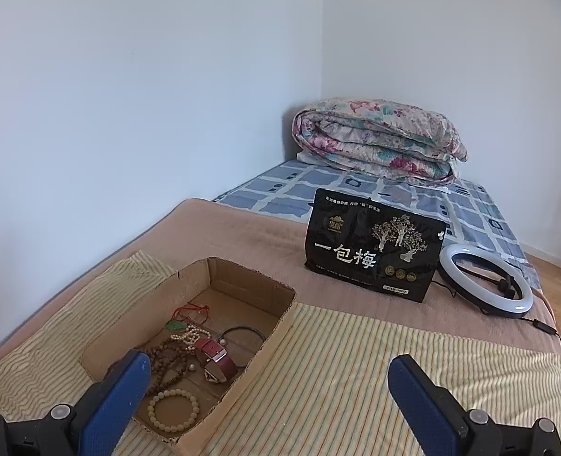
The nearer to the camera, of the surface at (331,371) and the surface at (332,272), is the surface at (331,371).
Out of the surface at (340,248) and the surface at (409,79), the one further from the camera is the surface at (409,79).
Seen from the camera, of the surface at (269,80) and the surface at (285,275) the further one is the surface at (269,80).
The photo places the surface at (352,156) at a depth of 46 inches.
